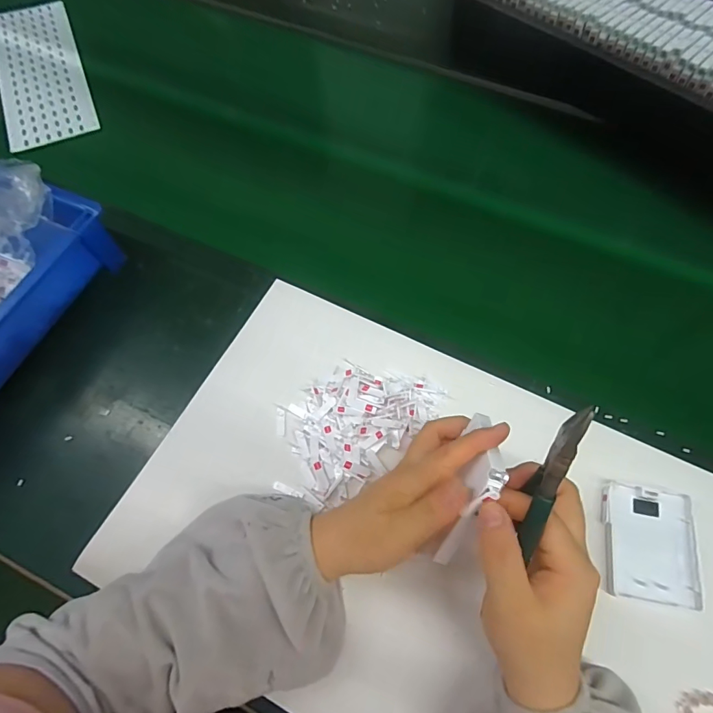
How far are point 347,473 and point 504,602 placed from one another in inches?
6.55

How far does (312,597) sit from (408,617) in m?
0.098

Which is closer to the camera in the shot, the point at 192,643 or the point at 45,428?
the point at 192,643

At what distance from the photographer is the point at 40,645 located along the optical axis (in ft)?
0.841

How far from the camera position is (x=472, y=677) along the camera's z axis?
30.6 centimetres

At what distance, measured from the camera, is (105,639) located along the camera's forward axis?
0.847 feet

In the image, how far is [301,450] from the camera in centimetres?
37.2

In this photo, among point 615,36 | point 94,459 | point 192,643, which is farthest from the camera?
point 615,36

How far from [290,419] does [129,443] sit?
0.468ft

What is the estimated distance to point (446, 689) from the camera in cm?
30.7

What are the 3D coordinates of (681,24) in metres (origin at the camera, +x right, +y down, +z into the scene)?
(0.373, -0.379, 0.481)

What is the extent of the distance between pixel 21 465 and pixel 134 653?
0.217 meters

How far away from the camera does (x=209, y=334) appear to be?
0.424m

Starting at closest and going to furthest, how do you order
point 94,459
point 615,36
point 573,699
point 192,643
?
point 573,699 → point 192,643 → point 94,459 → point 615,36

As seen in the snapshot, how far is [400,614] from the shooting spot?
0.328 m

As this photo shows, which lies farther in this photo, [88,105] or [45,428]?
[88,105]

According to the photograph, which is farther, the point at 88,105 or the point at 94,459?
the point at 88,105

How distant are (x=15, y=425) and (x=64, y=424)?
4.5 centimetres

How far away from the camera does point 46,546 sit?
35.0 centimetres

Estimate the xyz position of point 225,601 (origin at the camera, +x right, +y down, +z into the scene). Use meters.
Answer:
(-0.081, 0.155, 0.267)

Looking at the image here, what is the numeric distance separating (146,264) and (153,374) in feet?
0.421

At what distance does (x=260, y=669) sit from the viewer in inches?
10.64

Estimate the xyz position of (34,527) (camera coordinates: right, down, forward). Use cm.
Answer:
(-26.5, 14.2, 35.7)
